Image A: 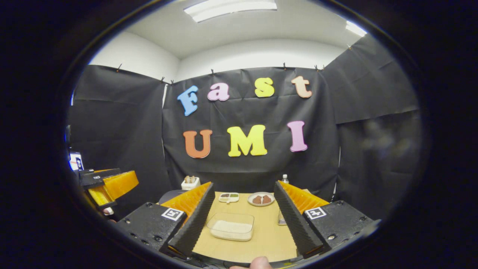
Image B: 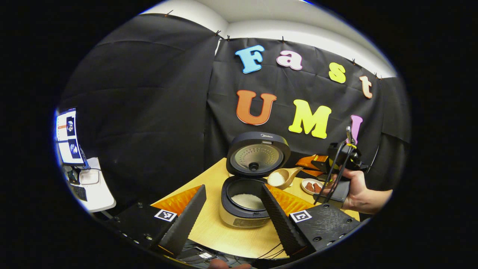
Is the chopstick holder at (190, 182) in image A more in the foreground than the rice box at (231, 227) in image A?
No.
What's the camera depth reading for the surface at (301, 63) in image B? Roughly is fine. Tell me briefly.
The depth is 69 centimeters.
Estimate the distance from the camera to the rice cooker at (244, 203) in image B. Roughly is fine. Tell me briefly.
Estimated at 42 centimeters.
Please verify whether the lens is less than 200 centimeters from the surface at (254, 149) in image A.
Yes.
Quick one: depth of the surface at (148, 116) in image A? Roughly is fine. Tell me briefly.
Around 99 centimeters.
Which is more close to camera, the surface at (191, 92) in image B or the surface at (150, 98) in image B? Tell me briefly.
Closer: the surface at (150, 98) in image B
